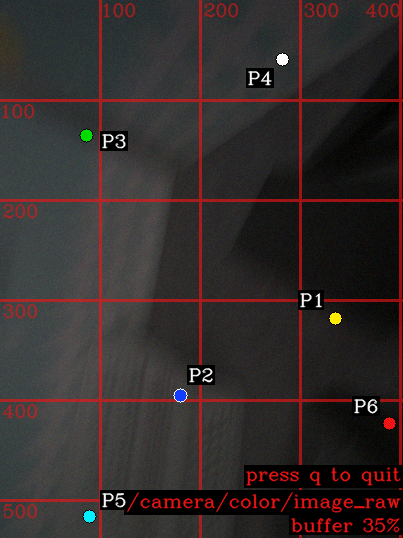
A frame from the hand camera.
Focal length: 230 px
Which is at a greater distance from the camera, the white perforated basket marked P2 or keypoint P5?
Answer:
keypoint P5
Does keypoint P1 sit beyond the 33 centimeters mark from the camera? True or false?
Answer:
false
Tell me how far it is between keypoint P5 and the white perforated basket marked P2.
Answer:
35.1 centimeters
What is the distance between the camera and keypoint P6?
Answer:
7.8 centimeters
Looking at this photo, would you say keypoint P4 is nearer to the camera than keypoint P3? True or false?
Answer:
true
